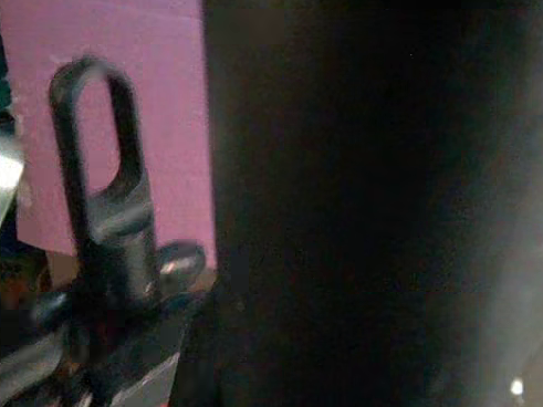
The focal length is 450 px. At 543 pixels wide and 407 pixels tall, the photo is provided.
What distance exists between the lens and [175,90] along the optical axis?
1.462 ft

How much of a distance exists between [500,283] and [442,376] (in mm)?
14

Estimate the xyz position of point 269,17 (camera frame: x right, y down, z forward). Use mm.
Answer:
(0, -20, 48)

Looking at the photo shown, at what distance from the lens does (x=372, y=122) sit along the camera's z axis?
4.9 cm

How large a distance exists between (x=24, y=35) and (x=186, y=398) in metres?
0.46

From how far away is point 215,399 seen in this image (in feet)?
0.23

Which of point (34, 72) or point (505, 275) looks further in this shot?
point (34, 72)

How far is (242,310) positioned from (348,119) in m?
0.03

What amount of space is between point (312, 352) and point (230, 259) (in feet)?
0.05

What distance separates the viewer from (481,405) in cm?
6.0

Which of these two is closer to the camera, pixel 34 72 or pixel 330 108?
pixel 330 108

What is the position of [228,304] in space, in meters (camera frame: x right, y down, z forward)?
(-0.006, 0.015, 0.066)

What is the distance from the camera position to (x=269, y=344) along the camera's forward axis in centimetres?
6.1

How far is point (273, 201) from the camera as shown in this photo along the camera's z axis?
5.5 centimetres

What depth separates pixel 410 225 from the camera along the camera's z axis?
0.05 m

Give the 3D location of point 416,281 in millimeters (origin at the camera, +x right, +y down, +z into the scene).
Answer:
(17, 9, 53)

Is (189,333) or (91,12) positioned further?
(91,12)

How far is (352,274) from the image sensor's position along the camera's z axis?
5.4 centimetres

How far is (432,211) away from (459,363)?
0.069 ft

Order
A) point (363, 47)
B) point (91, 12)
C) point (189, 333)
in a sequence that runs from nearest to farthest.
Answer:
point (363, 47) → point (189, 333) → point (91, 12)

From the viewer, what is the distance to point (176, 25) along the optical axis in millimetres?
416

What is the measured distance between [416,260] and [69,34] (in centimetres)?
45.4

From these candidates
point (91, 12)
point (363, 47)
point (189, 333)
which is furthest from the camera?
point (91, 12)
